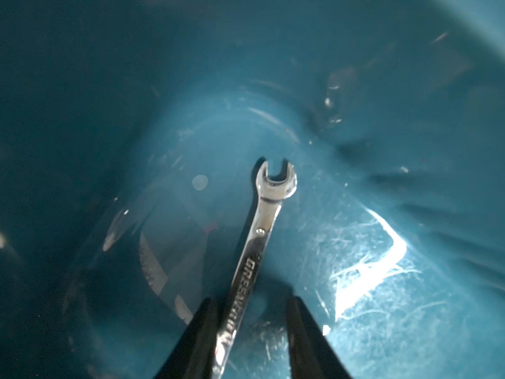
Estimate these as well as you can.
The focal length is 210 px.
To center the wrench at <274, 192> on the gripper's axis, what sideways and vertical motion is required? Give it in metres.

Go 0.008 m to the right and 0.047 m up.

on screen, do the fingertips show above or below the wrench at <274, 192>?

In the image, the fingertips are below the wrench at <274, 192>.

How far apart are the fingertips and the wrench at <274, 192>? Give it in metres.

It's 0.050 m.

